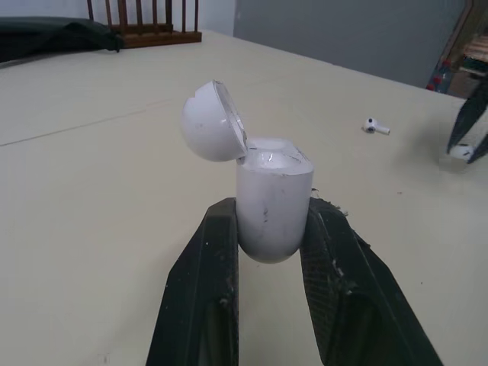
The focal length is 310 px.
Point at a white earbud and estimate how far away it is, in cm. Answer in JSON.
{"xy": [371, 125], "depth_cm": 34.4}
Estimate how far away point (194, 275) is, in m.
0.06
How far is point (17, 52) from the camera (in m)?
0.41
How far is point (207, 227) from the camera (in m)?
0.07
